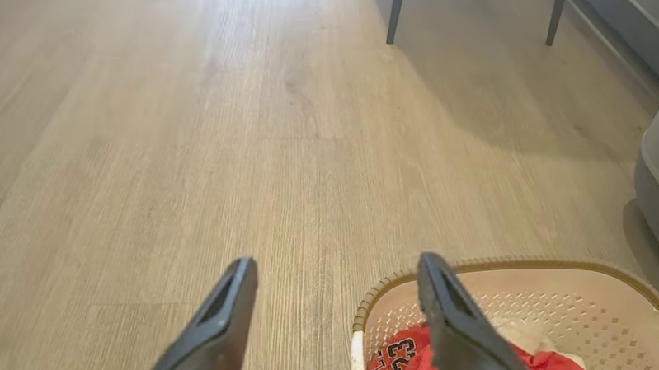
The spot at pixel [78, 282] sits 54cm from the camera.
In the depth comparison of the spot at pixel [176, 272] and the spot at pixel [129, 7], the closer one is the spot at pixel [176, 272].
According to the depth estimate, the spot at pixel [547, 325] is 42cm from the camera.
